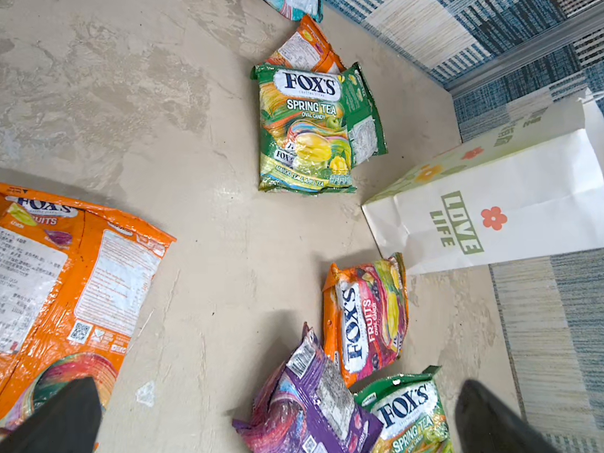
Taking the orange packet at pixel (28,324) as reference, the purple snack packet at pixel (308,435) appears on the right side in the photo.
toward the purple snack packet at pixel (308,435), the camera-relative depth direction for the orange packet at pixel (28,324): farther
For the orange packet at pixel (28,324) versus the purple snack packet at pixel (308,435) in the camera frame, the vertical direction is up.
